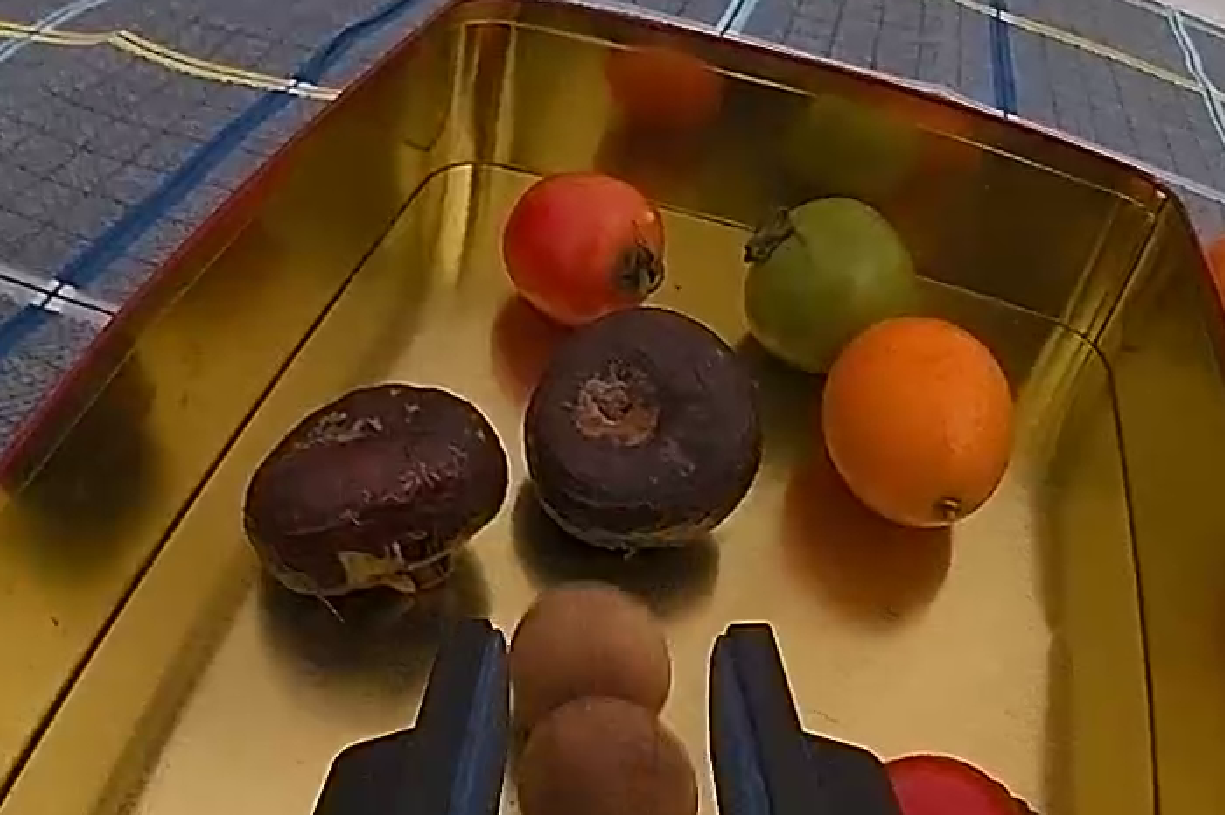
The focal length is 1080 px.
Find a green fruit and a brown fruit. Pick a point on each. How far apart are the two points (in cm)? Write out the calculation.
Green fruit: pixel (828, 270), depth ≈ 20.8 cm
Brown fruit: pixel (604, 782), depth ≈ 12.3 cm
Offset in the image plane ≈ 8.2 cm
Depth offset = 20.8 - 12.3 = 8.5 cm
Straight-line distance = √(offset in the image plane² + depth offset²) = √(8.2² + 8.5²) = 11.8 cm
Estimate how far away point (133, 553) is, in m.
0.159
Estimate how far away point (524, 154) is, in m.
0.261
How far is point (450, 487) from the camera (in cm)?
15.5
